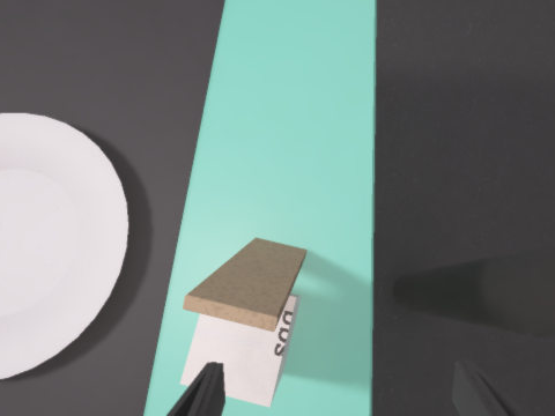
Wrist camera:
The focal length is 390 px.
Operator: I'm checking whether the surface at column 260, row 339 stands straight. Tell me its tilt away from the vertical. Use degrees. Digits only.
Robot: 90
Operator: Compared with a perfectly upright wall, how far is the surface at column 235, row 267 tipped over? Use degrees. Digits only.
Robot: 19
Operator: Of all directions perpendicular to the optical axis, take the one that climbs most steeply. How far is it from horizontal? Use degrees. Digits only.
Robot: 13
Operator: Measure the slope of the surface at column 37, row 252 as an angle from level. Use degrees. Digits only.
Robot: 0
